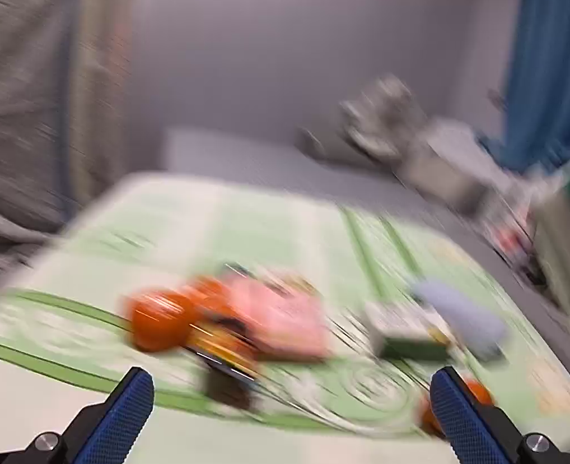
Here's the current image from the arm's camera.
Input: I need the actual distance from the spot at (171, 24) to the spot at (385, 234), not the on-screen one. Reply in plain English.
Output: About 162.8 centimetres, straight-line.
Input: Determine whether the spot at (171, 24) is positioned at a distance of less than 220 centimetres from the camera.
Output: yes
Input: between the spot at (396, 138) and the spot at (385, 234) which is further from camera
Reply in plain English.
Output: The spot at (396, 138), by depth.
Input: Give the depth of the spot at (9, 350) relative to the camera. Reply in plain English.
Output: Close to 20.8 centimetres.
